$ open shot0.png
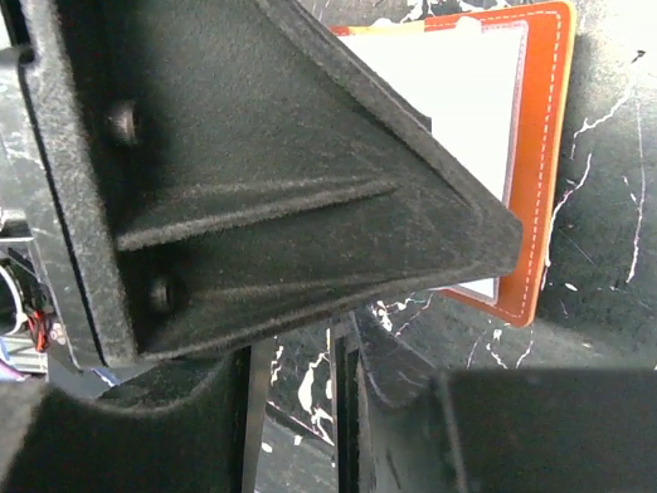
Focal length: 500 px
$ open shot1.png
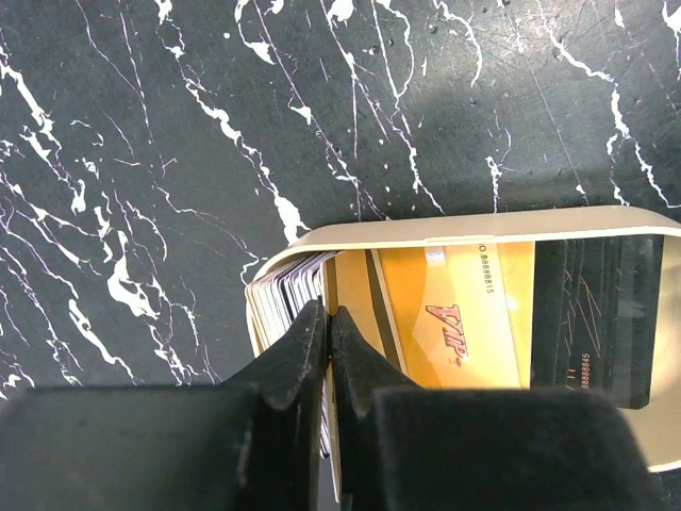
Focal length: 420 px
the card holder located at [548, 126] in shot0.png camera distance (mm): 151
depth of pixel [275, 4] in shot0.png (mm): 66
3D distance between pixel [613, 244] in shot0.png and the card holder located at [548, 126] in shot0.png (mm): 57
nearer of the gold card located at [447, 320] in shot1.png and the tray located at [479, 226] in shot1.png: tray
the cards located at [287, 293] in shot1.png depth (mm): 146
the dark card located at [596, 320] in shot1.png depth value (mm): 172
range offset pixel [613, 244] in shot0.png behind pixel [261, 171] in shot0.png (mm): 93
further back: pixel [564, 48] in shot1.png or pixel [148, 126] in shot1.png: pixel [148, 126] in shot1.png
